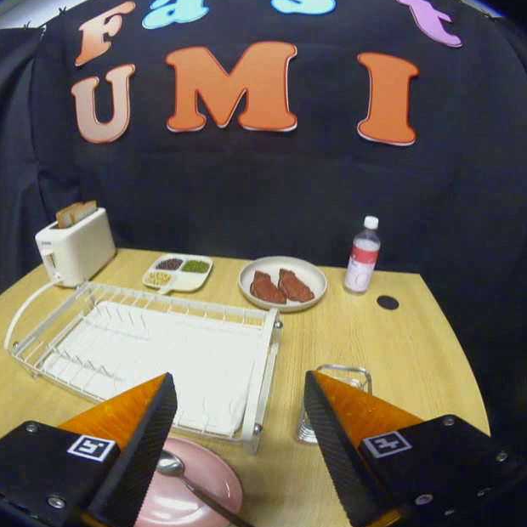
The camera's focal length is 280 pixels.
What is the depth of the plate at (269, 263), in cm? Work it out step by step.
True span ≈ 19.7 cm
Opposite edges: (239, 283), (326, 283)
Span in pixels = 326 - 239 = 87 px
Depth = focal length × true span / span in pixels = 280 × 19.7 / 87 = 63.4 cm
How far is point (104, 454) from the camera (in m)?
0.060
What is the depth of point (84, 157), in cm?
77.2
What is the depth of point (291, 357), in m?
0.427
